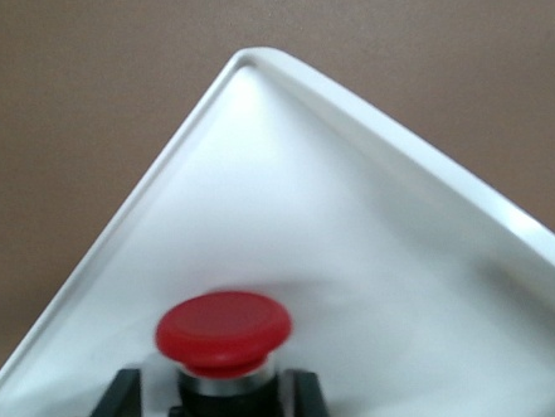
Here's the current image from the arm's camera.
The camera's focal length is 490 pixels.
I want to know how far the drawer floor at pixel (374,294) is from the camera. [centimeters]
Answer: 16.6 cm
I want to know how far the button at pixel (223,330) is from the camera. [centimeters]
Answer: 13.9 cm
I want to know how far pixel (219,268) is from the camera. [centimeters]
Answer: 15.9 cm
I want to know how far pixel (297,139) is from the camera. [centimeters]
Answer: 15.5 cm
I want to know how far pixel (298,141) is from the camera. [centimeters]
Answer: 15.5 cm
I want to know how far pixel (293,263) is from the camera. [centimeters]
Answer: 16.2 cm
